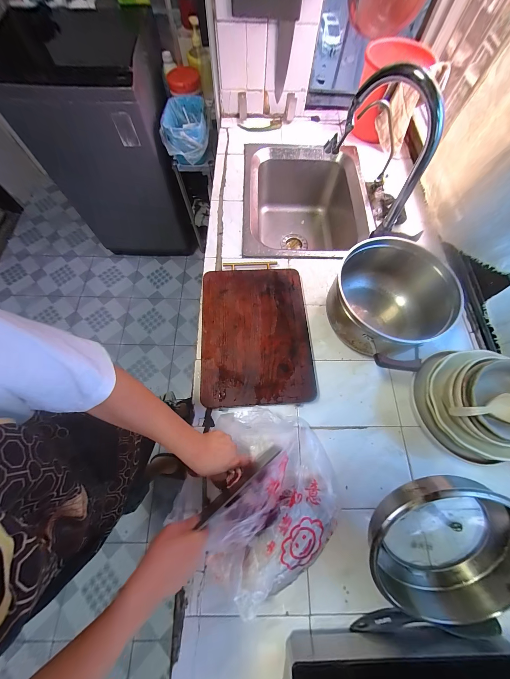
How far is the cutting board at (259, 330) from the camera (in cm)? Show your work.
Edges: (260, 269), (260, 406)
Actual span ≈ 32.8 cm
Apparent span = 406 − 269 = 137 px
Focal length ≈ 240 px
Distance from the camera = focal length × actual span ÷ apparent span = 240 × 32.8 ÷ 137 = 57.5 cm
